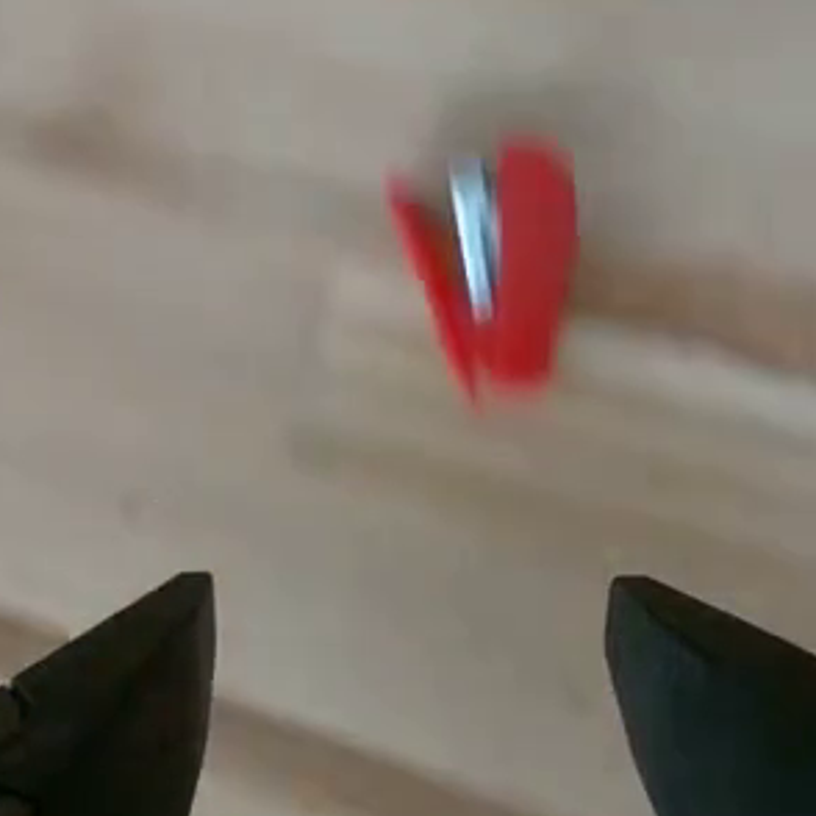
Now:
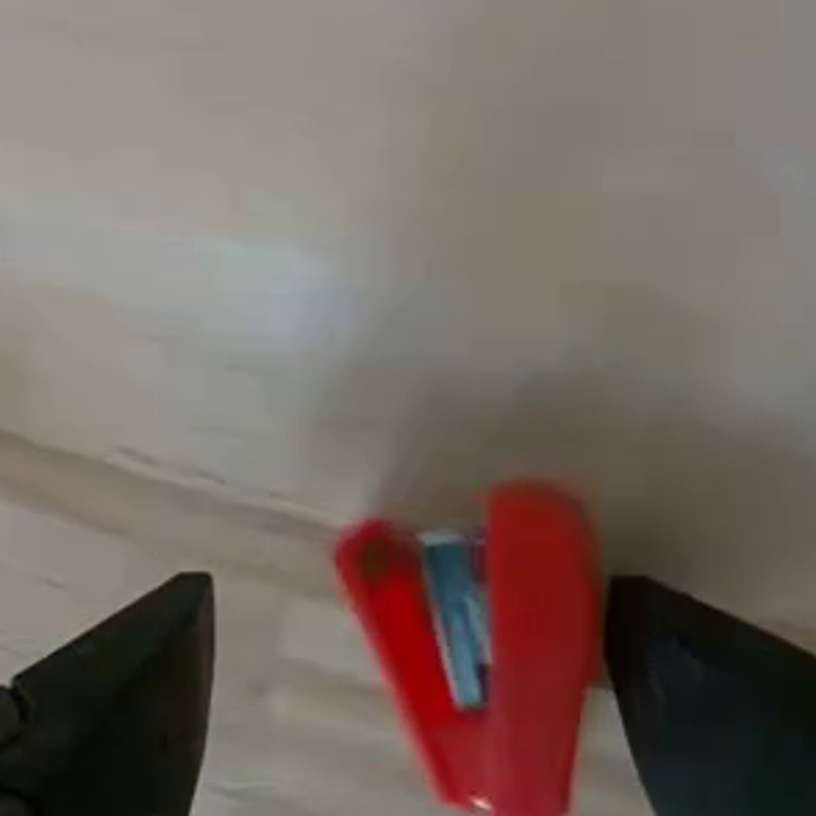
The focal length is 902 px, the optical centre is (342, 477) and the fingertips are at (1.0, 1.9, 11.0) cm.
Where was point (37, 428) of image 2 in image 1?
[146, 129]
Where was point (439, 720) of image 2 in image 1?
[463, 314]
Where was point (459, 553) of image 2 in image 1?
[482, 177]
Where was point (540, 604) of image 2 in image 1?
[533, 245]
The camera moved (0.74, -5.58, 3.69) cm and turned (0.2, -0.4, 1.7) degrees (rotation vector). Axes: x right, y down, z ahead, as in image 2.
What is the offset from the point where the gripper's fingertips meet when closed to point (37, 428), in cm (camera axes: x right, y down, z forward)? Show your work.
Same point in image 1: (146, 129)
Lens distortion: small
Corrected for the turn = (146, 129) rotated by (-0.2, 0.4, -1.7) degrees = (143, 139)
Parallax in y = 139 - 428 = -289 px
Pixels from centre = 139 - 477 = -338 px
Depth = (focal length * move down - pixels from centre * move ahead) / parallax = (902 * (-5.58) - (-338) * 3.69) / (-289) = (-5033.16 - (-1247.22)) / (-289) = -3785.94 / (-289) = 13.1 cm
Right of the camera = (x - centre x) * depth / focal length = (37 - 342) * 13.1 / 902 = -4.4 cm
Down from the camera = (y - centre y) * depth / focal length = (428 - 477) * 13.1 / 902 = -0.7 cm
Offset = (right, down, depth) - fingertips = (-4.4, -0.7, 13.1) - (1.0, 1.9, 11.0) = (-5.4, -2.6, 2.1) cm
Between the fingers? no
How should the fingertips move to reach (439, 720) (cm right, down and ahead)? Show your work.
Same point in image 1: (463, 314)
Lens distortion: small
Corrected for the turn = (463, 314) rotated by (-0.2, 0.4, -1.7) degrees = (464, 313)
Parallax in y = 313 - 720 = -407 px
Pixels from centre = 313 - 477 = -164 px
Depth = (focal length * move down - pixels from centre * move ahead) / parallax = (902 * (-5.58) - (-164) * 3.69) / (-407) = (-5033.16 - (-605.16)) / (-407) = -4428 / (-407) = 10.9 cm
Right of the camera = (x - centre x) * depth / focal length = (439 - 342) * 10.9 / 902 = 1.2 cm
Down from the camera = (y - centre y) * depth / focal length = (720 - 477) * 10.9 / 902 = 2.9 cm
Offset = (right, down, depth) - fingertips = (1.2, 2.9, 10.9) - (1.0, 1.9, 11.0) = (0.2, 1.0, -0.1) cm
Between the fingers? yes
